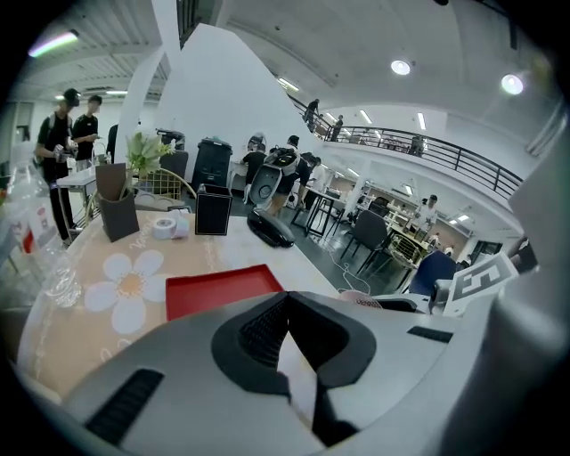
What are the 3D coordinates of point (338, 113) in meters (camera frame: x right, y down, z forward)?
(2.200, -4.741, 4.381)

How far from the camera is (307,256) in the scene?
1.673m

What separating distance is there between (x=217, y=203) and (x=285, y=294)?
0.287 metres

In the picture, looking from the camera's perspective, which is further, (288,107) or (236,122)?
(288,107)

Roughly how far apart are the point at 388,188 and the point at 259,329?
5469 mm

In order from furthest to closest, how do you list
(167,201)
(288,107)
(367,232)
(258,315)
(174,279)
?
1. (288,107)
2. (367,232)
3. (167,201)
4. (174,279)
5. (258,315)

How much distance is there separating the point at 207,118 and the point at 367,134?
16.666ft

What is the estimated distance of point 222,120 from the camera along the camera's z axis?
2087mm

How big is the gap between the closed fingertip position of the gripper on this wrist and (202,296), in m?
0.173

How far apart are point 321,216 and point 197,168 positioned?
2407mm

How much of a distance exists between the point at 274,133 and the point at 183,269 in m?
3.602

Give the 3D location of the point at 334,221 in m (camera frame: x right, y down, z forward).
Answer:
(1.112, -0.139, 2.976)

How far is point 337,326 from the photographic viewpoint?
59 millimetres

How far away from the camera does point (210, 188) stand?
1.104 ft

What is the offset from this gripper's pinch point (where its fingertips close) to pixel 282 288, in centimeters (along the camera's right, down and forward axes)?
(-1.4, 6.4, 13.6)

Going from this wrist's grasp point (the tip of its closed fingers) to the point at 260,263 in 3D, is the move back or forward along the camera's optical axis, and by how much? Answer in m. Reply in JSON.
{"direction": "forward", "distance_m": 0.203}

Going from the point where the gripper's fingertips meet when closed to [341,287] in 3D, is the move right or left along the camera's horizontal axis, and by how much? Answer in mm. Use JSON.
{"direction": "right", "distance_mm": 588}

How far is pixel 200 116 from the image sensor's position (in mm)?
1808

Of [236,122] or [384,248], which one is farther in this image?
[236,122]

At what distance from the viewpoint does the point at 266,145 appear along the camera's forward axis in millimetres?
2945

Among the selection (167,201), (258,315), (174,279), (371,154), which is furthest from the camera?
(371,154)

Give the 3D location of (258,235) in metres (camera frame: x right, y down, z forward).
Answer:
(-0.085, 0.026, 0.416)

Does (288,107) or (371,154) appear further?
(371,154)

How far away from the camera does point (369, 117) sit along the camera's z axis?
3.704m

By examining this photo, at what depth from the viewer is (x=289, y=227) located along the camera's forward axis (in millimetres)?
2324

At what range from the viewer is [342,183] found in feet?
15.479

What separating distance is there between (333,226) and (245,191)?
6.708 feet
